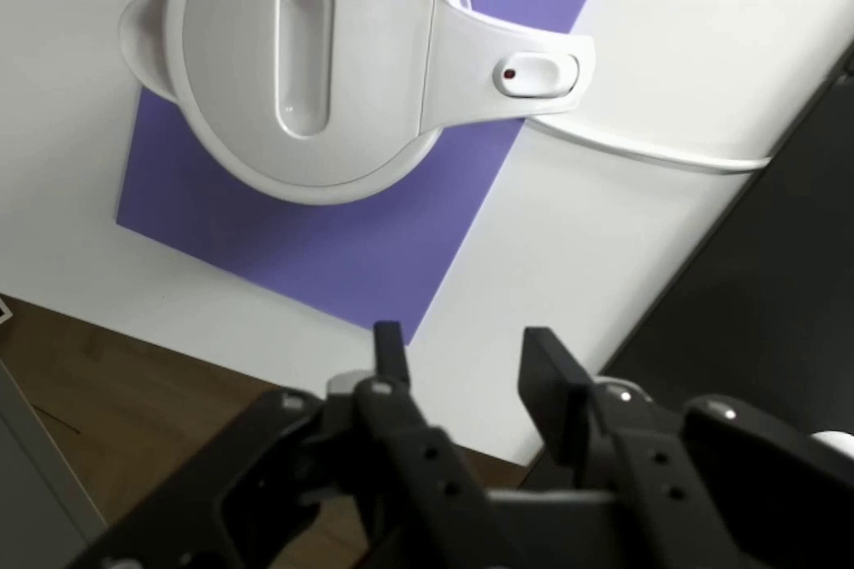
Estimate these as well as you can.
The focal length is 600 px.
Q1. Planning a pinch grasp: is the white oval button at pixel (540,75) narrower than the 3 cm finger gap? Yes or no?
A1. yes

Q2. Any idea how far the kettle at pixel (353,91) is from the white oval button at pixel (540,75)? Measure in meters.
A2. 0.076 m

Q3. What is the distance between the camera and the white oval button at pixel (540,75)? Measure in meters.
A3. 0.242 m

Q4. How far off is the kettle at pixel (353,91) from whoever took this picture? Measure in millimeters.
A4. 242 mm

